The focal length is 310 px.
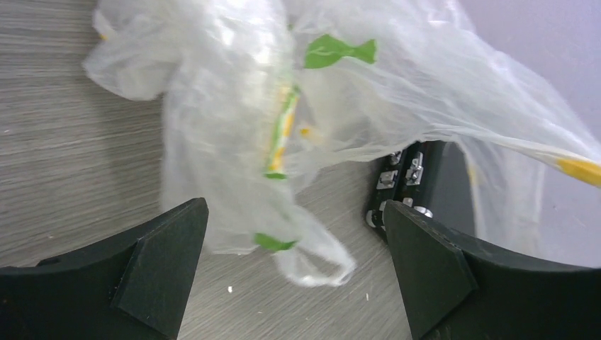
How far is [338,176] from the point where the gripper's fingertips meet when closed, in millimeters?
227

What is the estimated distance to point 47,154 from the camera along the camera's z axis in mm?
191

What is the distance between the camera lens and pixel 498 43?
53.5cm

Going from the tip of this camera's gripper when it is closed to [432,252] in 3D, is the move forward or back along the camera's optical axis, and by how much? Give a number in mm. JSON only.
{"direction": "back", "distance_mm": 52}

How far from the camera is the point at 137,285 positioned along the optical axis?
0.281 feet

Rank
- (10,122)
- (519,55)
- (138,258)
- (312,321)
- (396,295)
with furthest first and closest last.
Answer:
(519,55) > (396,295) > (312,321) > (10,122) > (138,258)

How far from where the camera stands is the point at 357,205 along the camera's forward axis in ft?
1.262

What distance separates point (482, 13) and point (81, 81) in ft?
2.033

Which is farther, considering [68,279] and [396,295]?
[396,295]

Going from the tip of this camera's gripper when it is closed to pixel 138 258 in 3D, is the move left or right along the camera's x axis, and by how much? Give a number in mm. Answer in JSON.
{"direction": "left", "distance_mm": 43}

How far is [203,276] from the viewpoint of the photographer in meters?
0.242

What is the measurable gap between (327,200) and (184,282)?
24.3 centimetres

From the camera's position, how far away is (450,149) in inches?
15.71

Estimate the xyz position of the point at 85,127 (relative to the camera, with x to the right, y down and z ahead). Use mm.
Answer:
(-147, -29, 207)

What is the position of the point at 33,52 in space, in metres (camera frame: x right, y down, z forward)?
(-0.173, -0.077, 0.196)

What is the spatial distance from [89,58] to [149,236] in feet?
0.603

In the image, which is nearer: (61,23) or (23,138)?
(23,138)

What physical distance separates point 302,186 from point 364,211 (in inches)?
4.30

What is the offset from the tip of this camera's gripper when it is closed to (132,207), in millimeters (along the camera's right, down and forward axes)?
(-117, 8, 69)

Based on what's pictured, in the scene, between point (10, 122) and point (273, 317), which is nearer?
point (10, 122)

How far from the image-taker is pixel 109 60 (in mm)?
207

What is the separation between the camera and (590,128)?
0.480 m

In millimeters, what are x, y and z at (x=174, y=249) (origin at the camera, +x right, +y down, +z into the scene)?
(-46, 29, 112)

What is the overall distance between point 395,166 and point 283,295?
0.700 feet

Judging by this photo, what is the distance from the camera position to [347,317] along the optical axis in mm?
339

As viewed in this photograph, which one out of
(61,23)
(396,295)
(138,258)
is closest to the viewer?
(138,258)

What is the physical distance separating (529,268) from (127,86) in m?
0.243
